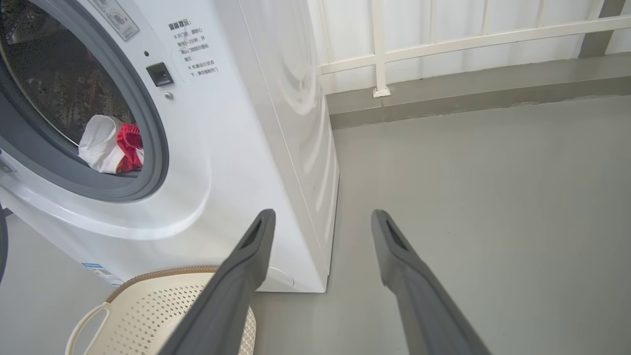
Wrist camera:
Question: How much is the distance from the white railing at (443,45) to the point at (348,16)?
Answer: It comes to 0.374 metres.

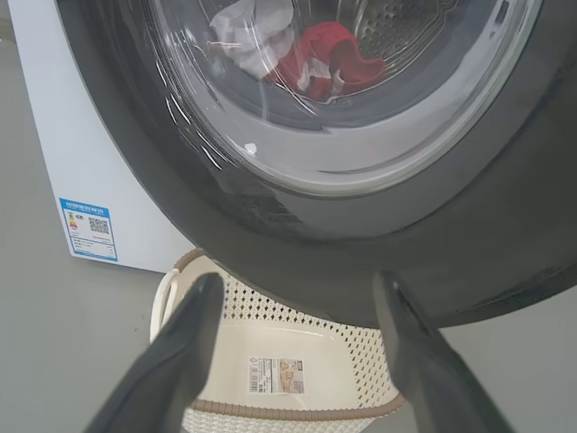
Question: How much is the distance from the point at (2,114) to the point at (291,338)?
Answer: It comes to 0.774 metres.

